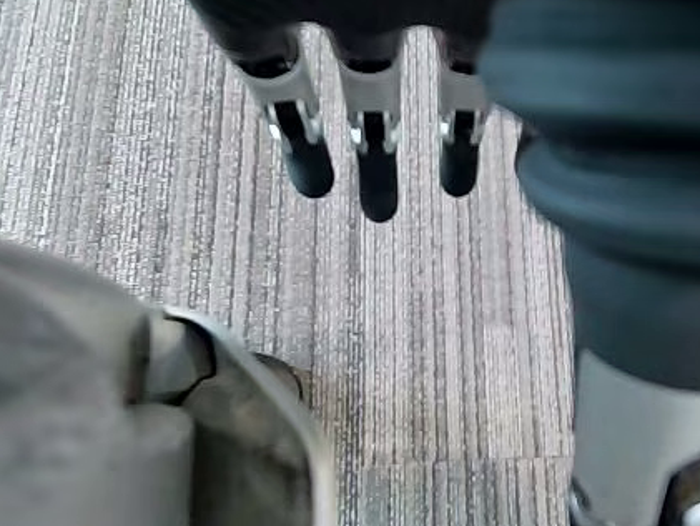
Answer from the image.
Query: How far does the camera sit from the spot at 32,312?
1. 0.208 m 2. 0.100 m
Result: 2.
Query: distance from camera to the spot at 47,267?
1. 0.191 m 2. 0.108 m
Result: 2.
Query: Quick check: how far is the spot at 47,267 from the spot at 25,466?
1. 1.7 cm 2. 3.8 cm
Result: 2.
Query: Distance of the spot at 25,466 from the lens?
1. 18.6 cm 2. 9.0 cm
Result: 2.
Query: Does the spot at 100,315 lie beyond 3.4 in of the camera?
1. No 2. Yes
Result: 2.
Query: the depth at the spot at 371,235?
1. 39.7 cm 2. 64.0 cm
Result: 1.
